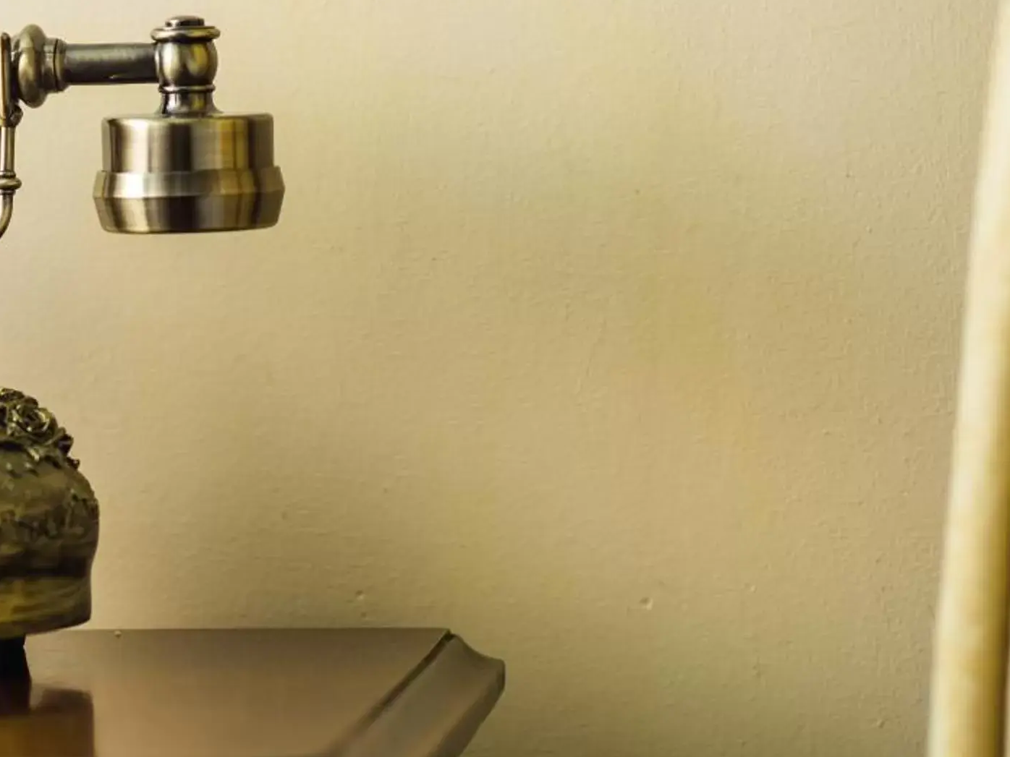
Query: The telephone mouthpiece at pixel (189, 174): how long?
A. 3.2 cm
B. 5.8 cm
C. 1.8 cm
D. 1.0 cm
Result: B
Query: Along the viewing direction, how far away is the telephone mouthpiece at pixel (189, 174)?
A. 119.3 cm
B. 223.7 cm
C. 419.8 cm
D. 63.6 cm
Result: A
